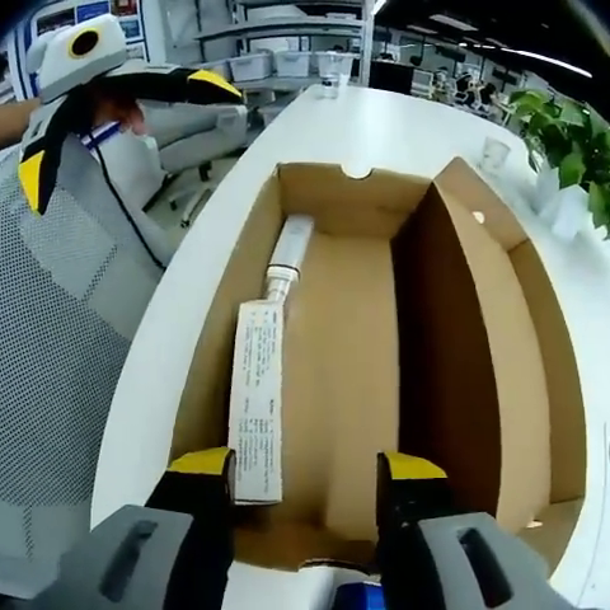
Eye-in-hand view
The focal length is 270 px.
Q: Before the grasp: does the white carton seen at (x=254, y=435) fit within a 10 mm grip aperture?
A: no
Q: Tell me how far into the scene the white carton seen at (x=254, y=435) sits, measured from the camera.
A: 118 mm
